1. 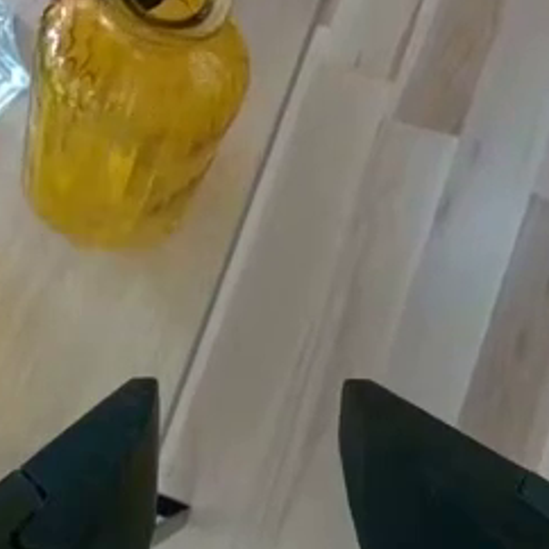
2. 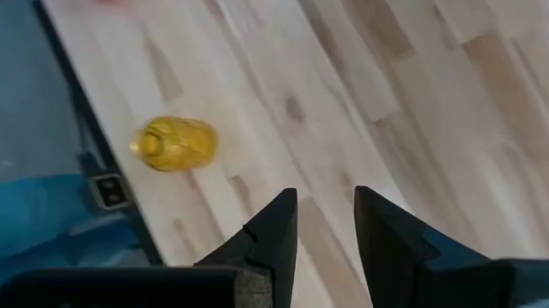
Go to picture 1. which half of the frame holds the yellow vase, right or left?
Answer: left
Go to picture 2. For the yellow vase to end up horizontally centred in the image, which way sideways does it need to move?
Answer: right
